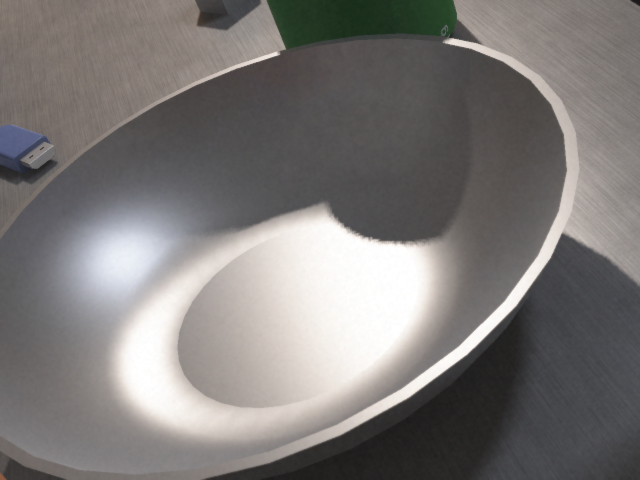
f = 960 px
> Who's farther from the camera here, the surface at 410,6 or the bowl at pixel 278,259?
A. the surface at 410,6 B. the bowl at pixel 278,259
A.
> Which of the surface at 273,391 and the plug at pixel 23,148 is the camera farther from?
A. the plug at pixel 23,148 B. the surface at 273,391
A.
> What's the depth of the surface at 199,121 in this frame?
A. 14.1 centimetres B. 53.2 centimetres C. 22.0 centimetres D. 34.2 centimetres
D.
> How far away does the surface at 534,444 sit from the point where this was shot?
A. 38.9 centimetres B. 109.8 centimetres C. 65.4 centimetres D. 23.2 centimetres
D.
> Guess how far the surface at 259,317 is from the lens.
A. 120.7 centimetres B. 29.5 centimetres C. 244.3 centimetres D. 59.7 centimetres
B.
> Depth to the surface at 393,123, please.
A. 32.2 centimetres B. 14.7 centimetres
A.
